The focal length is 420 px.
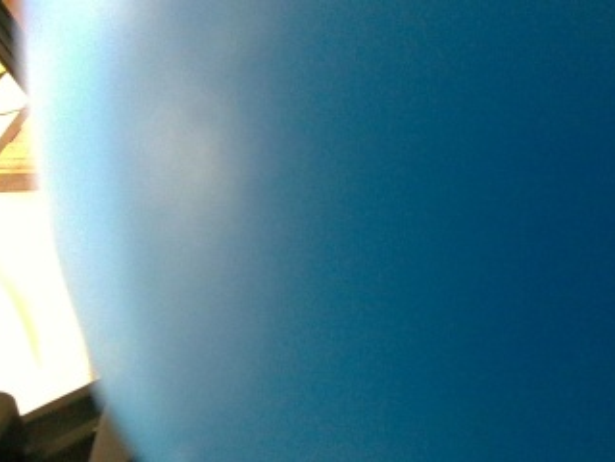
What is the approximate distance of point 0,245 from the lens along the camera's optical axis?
0.34 metres

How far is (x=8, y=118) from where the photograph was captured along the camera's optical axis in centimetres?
163.5

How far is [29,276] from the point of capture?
13.02 inches

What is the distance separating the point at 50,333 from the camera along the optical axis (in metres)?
0.31

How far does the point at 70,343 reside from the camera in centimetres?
31.9

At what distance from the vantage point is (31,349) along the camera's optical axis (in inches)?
11.56

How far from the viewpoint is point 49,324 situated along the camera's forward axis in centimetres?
31.7

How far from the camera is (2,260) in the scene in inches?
12.83

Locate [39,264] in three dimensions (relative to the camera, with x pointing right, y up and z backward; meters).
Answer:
(-0.208, -0.026, -0.343)

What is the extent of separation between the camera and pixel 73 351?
31.7 cm
